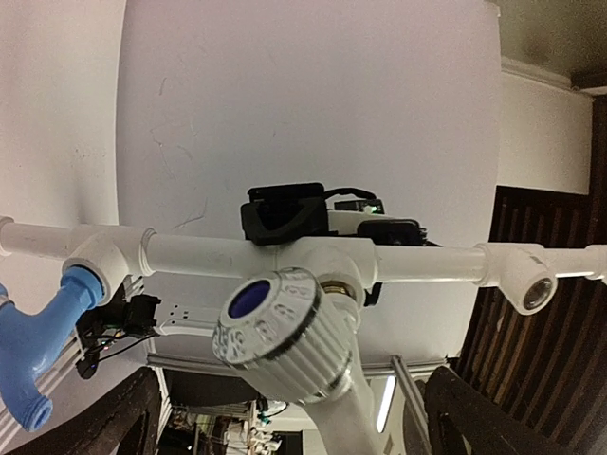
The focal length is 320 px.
- Please tell me whether the blue faucet seen at x=38, y=351 or pixel x=532, y=352 is farther from the camera.
1) pixel x=532, y=352
2) the blue faucet seen at x=38, y=351
- 1
- Let me know how far beyond pixel x=534, y=263 pixel x=205, y=354 sits along the viewing direction.
1) 66.7 cm
2) 124.4 cm
- 1
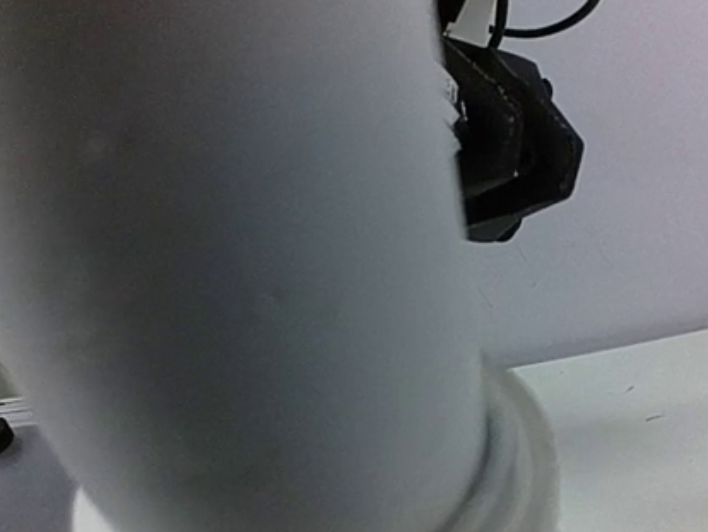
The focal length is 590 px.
- Please tell me whether pixel x=563, y=156 or pixel x=671, y=317 is farther from the camera.
1) pixel x=563, y=156
2) pixel x=671, y=317
- 2
